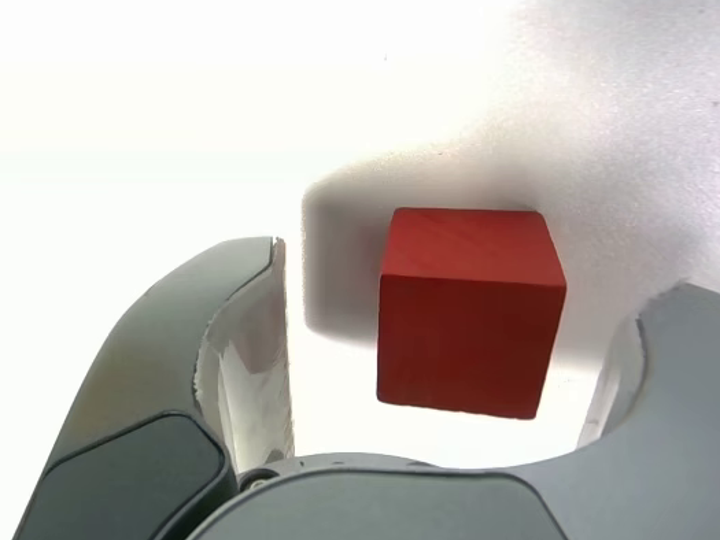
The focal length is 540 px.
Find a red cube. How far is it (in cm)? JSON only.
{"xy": [473, 288], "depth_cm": 11.9}
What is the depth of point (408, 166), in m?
0.148
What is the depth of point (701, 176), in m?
0.131
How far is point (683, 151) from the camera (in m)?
0.129
